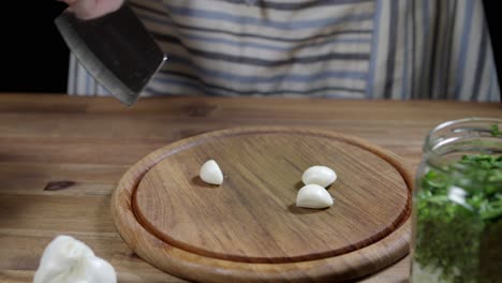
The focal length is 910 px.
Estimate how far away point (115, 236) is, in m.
0.68
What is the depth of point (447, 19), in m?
1.01
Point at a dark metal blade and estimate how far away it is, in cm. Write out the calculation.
Position in the image: (114, 50)
Endpoints: (62, 13), (150, 78)
Apparent size = √((150 − 62)² + (78 − 13)²) = 109 px
Actual size ≈ 9.7 cm
Depth = focal length × actual size ÷ apparent size = 910 × 9.7 ÷ 109 = 81.0 cm
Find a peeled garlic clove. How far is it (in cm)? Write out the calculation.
Position in the image: (313, 197)
Endpoints: (296, 195), (331, 198)
Apparent size = √((331 − 296)² + (198 − 195)²) = 35 px
Actual size ≈ 2.7 cm
Depth = focal length × actual size ÷ apparent size = 910 × 2.7 ÷ 35 = 70.2 cm
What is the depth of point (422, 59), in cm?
102.9
